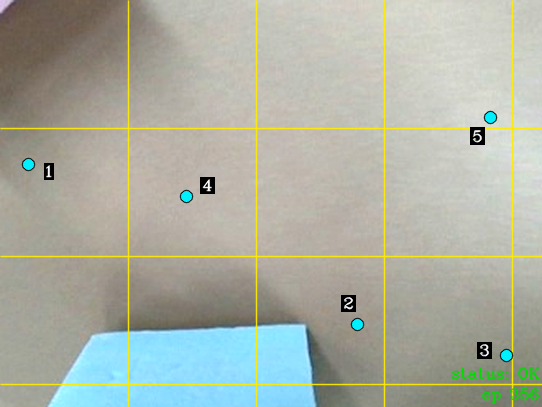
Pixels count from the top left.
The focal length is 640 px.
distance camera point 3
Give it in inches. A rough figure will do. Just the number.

7

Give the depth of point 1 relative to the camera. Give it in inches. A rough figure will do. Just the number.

7

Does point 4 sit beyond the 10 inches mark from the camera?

no

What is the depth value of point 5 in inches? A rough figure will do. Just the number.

7

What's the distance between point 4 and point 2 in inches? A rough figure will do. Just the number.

2

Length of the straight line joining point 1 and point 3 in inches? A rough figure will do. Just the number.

6

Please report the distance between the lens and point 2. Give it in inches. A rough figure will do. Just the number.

7

